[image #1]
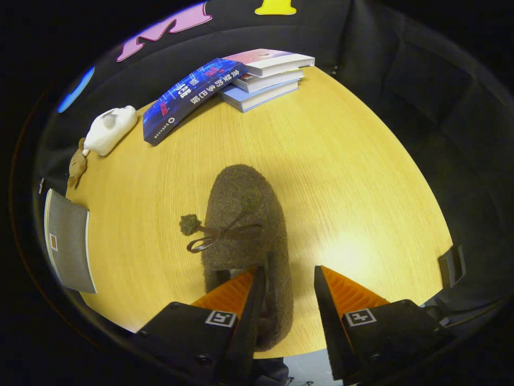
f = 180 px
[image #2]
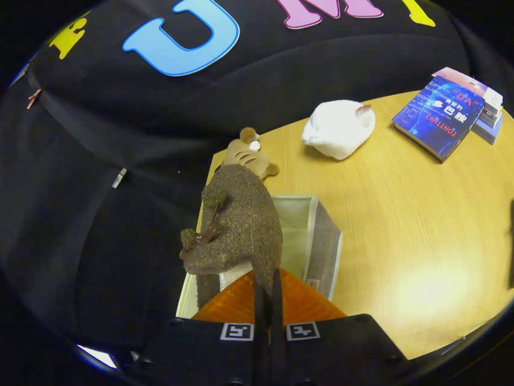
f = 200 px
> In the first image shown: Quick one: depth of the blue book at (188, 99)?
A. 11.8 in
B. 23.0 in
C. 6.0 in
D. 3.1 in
A
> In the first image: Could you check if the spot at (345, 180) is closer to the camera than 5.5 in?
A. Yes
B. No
B
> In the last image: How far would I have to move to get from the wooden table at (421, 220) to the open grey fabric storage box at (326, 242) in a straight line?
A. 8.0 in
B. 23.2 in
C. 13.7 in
A
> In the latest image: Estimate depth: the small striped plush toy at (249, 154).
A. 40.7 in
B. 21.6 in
B
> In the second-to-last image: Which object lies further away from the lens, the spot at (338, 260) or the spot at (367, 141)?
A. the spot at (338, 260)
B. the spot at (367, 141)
B
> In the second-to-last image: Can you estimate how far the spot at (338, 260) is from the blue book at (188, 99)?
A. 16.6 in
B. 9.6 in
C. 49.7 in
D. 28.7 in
A
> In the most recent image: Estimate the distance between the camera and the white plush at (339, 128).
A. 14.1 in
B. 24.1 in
A
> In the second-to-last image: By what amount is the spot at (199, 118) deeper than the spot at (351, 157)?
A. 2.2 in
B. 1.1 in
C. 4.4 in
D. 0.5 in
C
